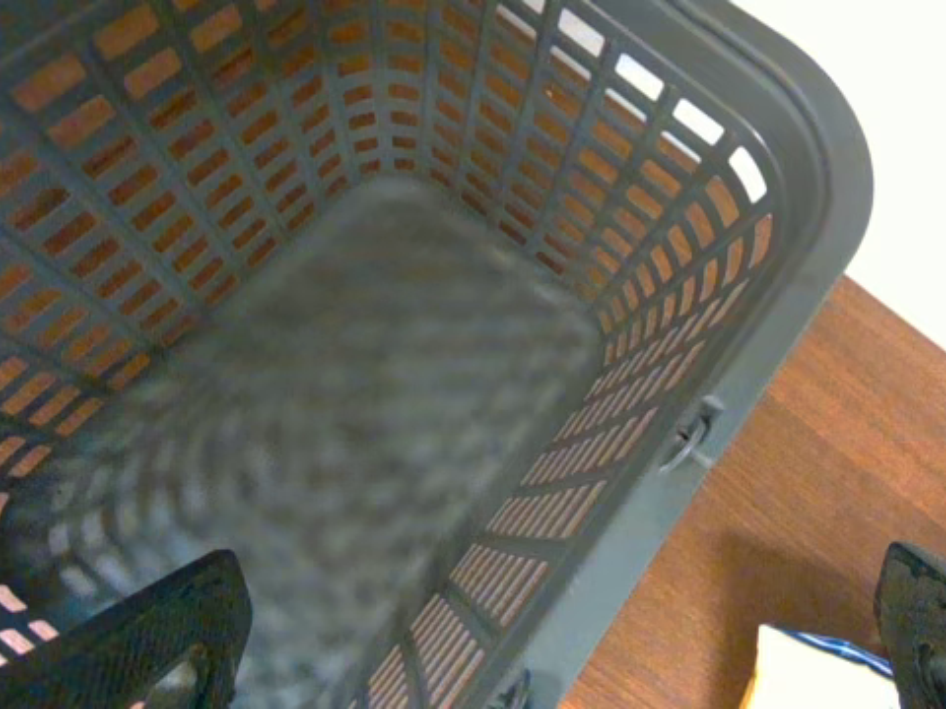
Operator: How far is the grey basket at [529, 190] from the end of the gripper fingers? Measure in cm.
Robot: 36.8 centimeters
